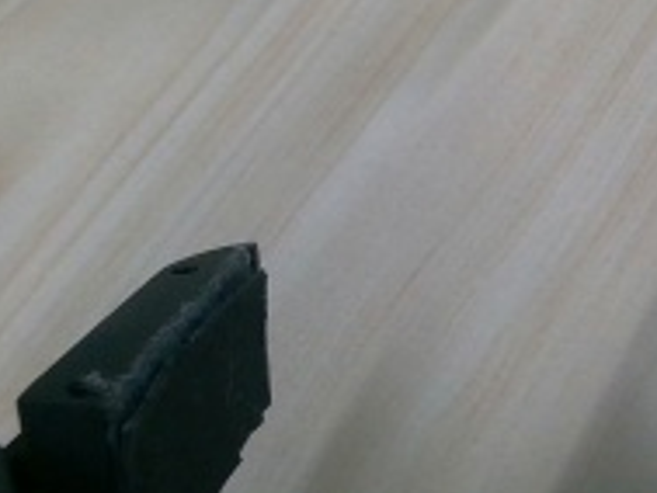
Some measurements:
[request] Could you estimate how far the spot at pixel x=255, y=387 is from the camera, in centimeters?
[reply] About 9.3 centimeters.
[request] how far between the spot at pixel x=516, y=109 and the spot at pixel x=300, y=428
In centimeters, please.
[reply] About 7.5 centimeters.
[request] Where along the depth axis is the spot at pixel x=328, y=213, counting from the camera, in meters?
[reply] About 0.145 meters.
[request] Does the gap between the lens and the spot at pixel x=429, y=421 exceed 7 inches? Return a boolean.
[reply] False
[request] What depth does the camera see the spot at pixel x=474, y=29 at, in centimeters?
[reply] About 15.8 centimeters.
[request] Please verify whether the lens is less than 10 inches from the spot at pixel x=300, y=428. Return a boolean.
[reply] True
